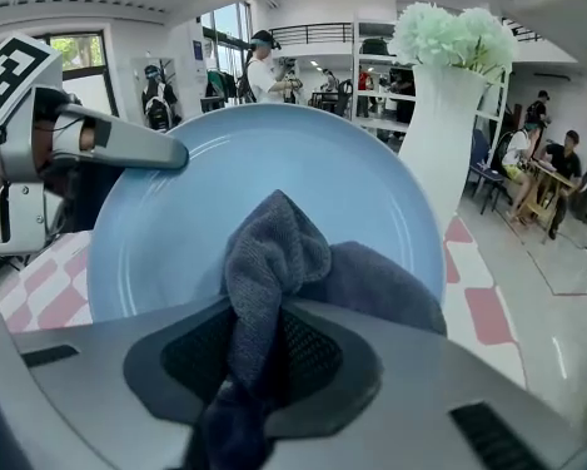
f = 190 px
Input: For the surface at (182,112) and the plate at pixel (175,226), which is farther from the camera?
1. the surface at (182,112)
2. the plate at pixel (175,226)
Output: 1
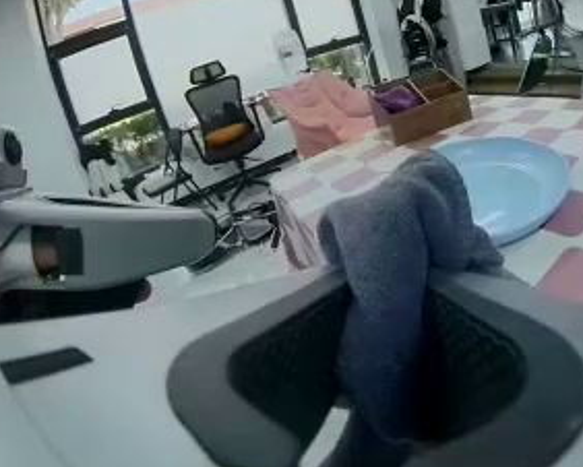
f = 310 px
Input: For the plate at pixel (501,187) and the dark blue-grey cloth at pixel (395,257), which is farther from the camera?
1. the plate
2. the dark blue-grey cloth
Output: 1
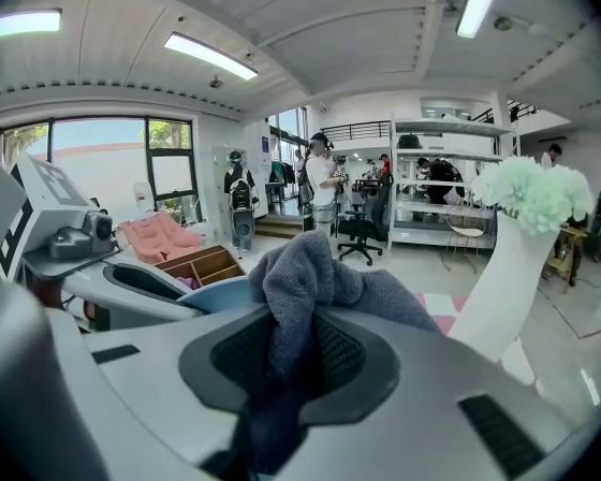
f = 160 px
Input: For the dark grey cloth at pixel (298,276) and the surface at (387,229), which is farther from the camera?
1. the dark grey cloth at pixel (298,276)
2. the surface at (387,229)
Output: 2
